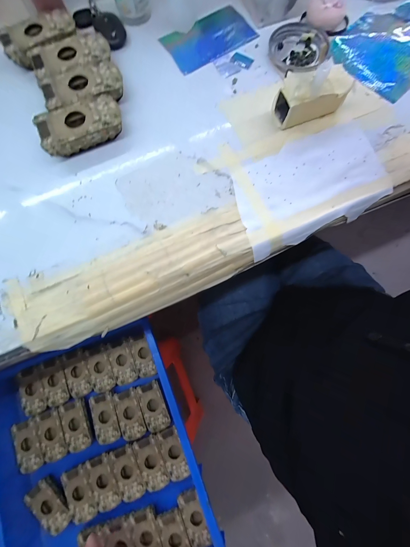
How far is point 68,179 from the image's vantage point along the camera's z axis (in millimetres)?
262

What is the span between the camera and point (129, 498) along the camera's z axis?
16.86 inches

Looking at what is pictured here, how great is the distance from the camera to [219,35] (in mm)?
305

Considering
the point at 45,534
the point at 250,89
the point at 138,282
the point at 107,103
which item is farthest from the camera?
the point at 45,534

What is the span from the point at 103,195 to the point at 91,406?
44.9cm

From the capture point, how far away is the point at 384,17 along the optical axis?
0.30 m

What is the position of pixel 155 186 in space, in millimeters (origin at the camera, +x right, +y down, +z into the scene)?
(-59, -105, 260)

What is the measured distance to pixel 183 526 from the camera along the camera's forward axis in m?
0.42

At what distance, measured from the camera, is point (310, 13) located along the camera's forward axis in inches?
11.51

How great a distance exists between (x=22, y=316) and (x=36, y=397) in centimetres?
36.6

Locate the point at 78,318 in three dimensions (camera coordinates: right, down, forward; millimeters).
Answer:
(-134, 48, 228)

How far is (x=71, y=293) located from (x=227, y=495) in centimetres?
108.5

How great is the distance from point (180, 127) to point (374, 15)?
0.33m

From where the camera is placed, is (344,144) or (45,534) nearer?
(344,144)

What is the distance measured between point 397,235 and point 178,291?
124.2 cm

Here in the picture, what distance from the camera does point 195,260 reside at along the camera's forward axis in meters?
0.23

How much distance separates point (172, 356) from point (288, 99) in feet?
2.69

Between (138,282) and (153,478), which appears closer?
(138,282)

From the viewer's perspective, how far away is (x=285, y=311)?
360mm

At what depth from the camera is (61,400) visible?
1.540 feet

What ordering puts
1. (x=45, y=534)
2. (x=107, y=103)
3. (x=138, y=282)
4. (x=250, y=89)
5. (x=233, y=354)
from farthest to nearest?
(x=45, y=534)
(x=233, y=354)
(x=250, y=89)
(x=107, y=103)
(x=138, y=282)

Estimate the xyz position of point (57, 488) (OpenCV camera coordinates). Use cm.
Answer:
(-29.8, 43.3, 43.5)

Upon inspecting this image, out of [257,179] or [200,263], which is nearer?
[200,263]
